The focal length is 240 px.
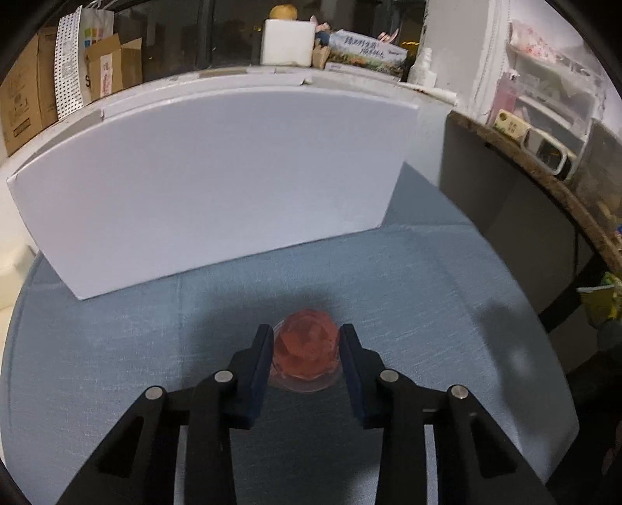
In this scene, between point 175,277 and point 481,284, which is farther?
point 481,284

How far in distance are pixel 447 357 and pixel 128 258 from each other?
0.228 meters

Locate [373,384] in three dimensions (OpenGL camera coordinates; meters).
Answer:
(0.024, -0.041, -0.076)

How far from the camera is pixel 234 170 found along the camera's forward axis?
120mm

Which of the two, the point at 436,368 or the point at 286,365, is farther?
the point at 436,368

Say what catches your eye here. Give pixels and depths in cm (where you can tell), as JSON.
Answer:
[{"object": "tall white box", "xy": [214, 187], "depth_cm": 12.3}, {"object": "wooden shelf", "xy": [544, 167]}, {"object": "blue tablecloth", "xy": [428, 311], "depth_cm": 16.2}]

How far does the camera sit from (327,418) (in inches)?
4.32

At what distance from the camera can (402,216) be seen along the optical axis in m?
0.239

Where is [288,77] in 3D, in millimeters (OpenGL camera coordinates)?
(-24, 251, -238)

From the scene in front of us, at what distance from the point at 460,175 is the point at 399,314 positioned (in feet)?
2.486

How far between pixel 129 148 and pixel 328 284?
5.97 inches

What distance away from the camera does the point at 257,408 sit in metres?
0.074

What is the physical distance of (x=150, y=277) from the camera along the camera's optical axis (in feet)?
0.490

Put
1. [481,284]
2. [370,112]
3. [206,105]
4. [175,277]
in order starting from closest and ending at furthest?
1. [206,105]
2. [370,112]
3. [175,277]
4. [481,284]

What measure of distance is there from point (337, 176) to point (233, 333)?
12.2 centimetres

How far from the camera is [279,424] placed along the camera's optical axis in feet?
0.346

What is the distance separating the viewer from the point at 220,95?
85 mm

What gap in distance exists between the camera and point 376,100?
115 millimetres
